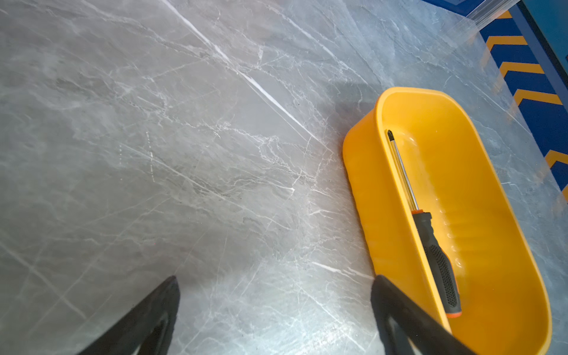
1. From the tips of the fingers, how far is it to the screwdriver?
20.5 centimetres.
